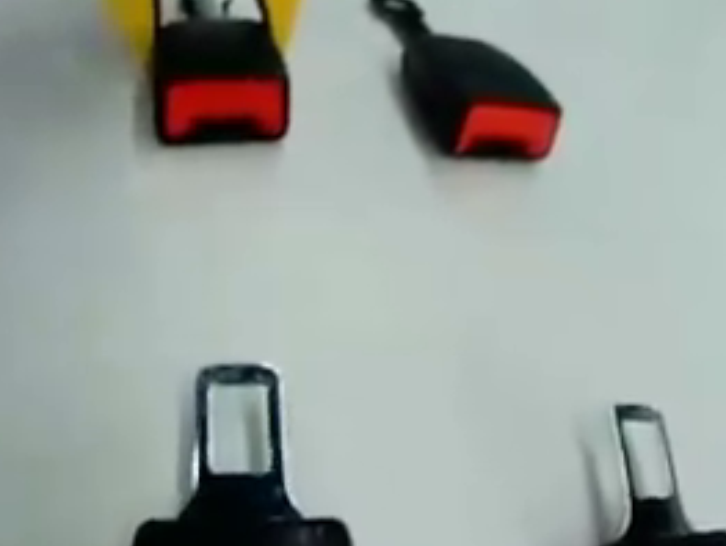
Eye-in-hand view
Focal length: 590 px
Q1. Range to point <40, 332>? A rough figure will do.
A1. 148 mm

Q2. Is the separation between point <677, 197> and the camera under 100 mm?
A2. No

Q3. is point <332, 92> closer than 300 mm to the camera
A3. Yes

Q4. Is point <97, 202> further back in the scene than point <202, 348>?
A4. Yes

Q5. How far away does point <247, 365> sit from the point where this was shot? A rough figure will do.
A5. 149 mm

